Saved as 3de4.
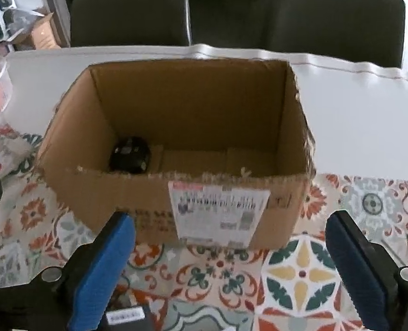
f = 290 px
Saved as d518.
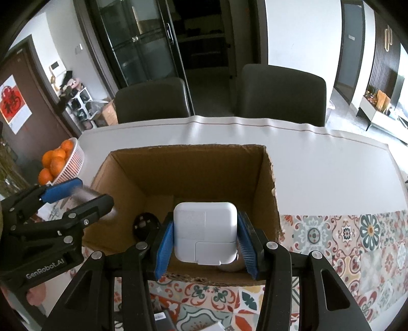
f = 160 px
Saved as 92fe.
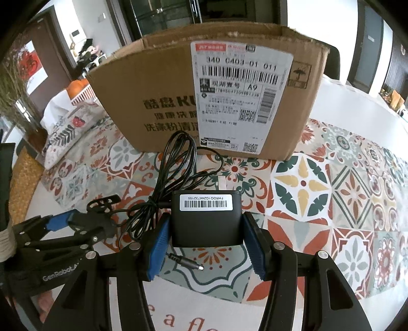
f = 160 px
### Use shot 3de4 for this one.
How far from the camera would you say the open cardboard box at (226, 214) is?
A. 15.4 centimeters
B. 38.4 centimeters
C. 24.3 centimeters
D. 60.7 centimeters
C. 24.3 centimeters

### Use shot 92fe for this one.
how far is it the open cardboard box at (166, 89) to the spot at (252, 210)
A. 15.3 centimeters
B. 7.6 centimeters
A. 15.3 centimeters

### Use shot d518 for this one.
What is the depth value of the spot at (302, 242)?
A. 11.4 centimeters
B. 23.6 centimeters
B. 23.6 centimeters

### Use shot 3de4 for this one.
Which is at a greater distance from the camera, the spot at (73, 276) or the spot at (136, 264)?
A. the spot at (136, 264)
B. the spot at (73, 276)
A. the spot at (136, 264)

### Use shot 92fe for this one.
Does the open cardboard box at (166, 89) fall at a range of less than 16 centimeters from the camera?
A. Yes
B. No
A. Yes

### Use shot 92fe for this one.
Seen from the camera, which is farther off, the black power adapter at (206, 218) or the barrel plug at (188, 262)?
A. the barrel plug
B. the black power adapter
A. the barrel plug

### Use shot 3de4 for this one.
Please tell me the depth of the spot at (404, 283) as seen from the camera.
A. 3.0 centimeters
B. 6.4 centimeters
B. 6.4 centimeters

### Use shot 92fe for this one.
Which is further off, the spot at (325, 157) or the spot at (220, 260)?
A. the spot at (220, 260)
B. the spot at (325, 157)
B. the spot at (325, 157)

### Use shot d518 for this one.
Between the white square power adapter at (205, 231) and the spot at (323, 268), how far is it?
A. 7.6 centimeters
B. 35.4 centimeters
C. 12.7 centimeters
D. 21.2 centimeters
A. 7.6 centimeters

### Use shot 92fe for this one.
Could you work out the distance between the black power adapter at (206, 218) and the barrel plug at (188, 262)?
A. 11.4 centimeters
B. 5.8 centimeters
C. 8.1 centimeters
B. 5.8 centimeters

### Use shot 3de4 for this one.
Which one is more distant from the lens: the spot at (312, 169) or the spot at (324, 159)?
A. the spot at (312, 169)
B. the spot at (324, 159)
B. the spot at (324, 159)

